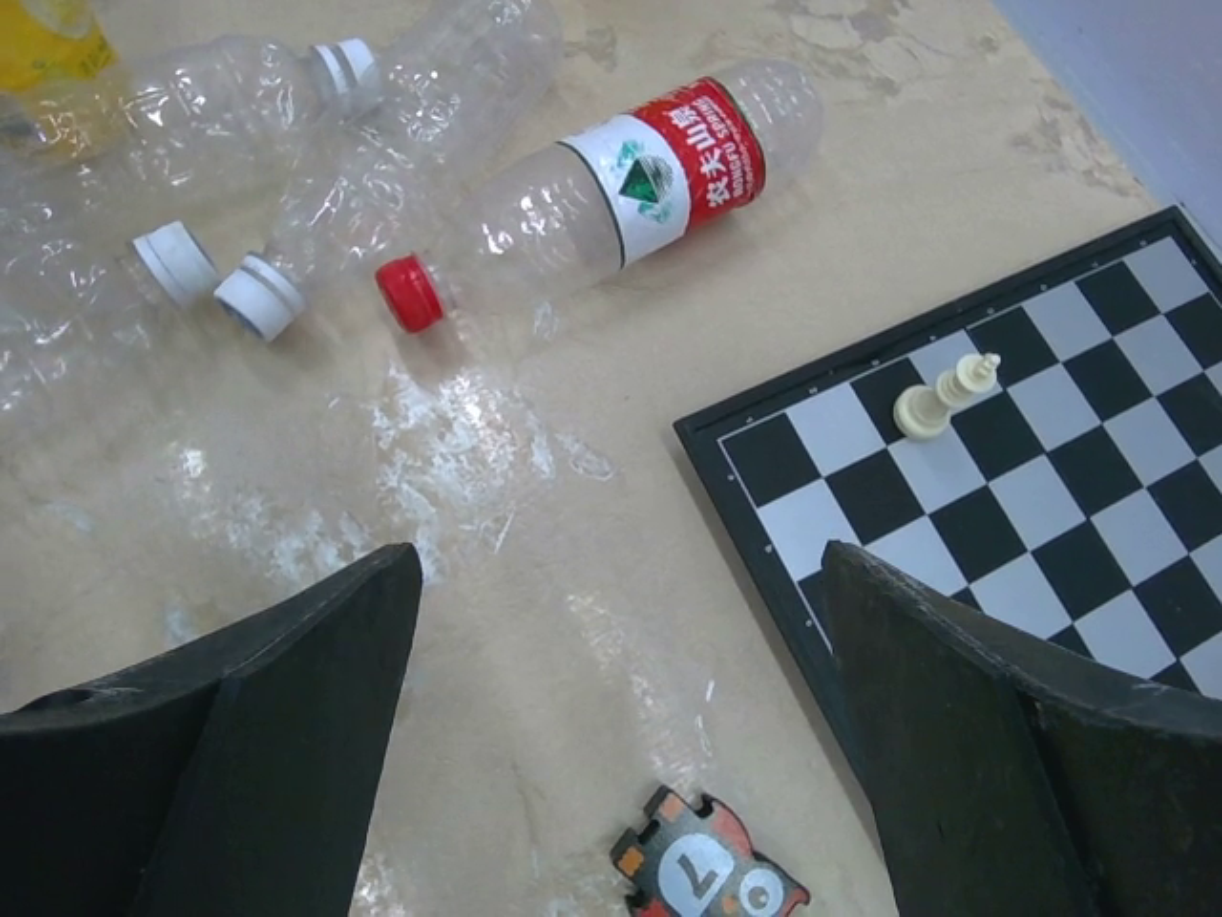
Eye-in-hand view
The distance from the camera to the chessboard is 13.7 inches.
The real width of the bottle at (608, 195) is roughly 2.3 inches.
The straight-line distance between the bottle at (608, 195) and the chessboard at (1062, 511) is 10.0 inches.
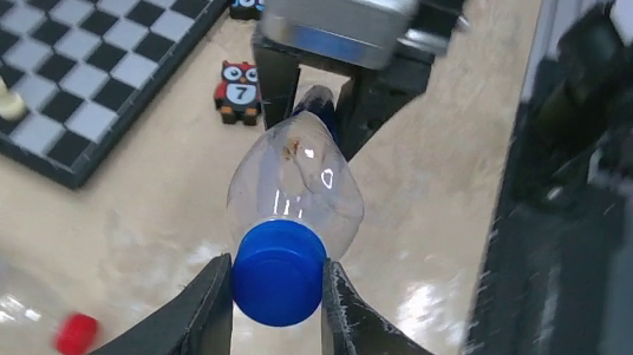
The distance from the camera to the blue label at (313, 40) is 5.6 inches.
The straight-line distance between the blue label at (313, 40) and the bottle at (295, 208) is 2.3 inches.
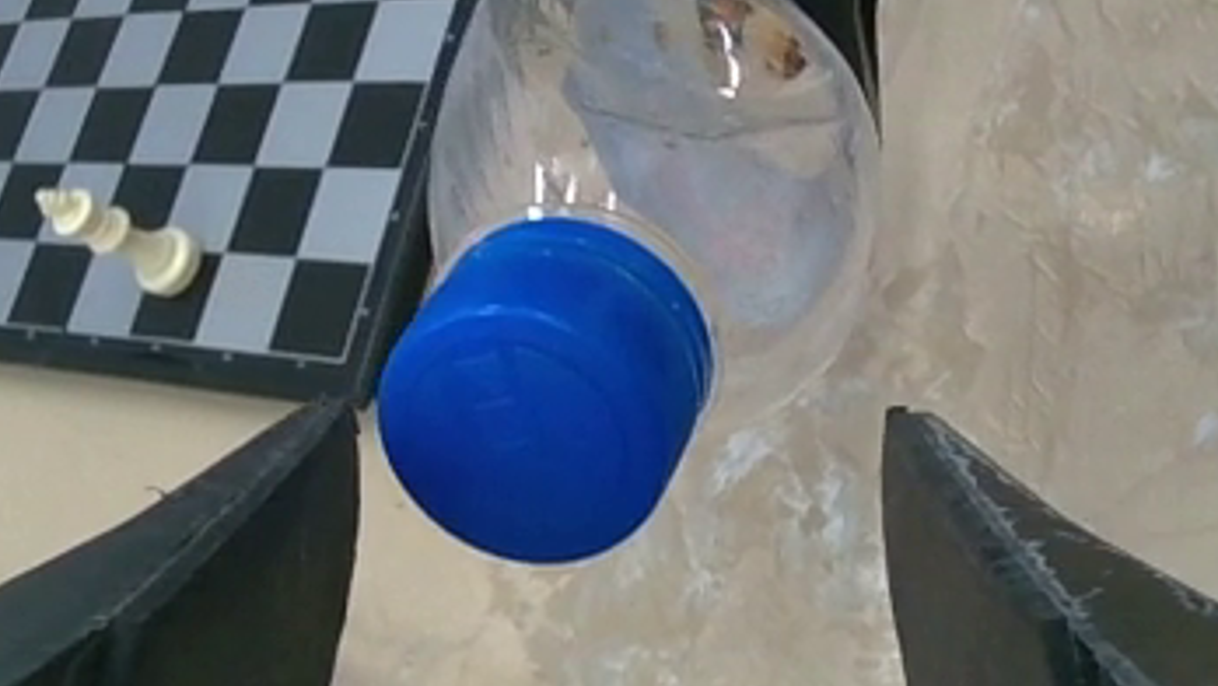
The distance from the camera to the bottle at (656, 141) is 6.9 inches.
The straight-line distance between the bottle at (656, 141) and the blue cap at (547, 383) is 2.0 inches.
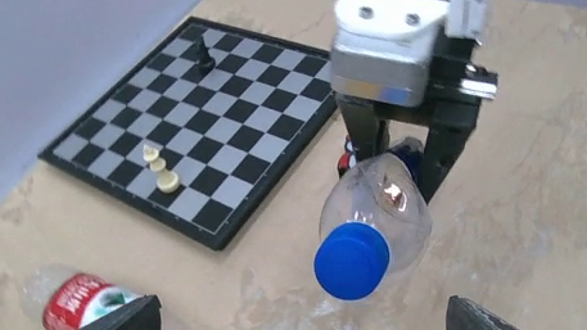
The distance from the camera to the blue cap is 8.3 inches.
